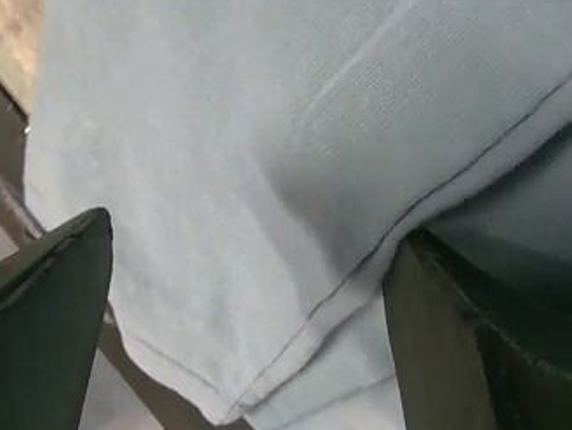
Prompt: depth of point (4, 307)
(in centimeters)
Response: 9.2 centimeters

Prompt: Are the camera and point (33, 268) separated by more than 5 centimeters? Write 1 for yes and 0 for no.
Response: 1

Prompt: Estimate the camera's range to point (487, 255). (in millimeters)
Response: 135 millimeters

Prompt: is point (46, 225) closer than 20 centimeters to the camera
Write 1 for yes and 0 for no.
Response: 0

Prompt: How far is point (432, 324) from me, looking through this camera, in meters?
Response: 0.106 meters

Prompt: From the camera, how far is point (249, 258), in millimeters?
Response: 199 millimeters

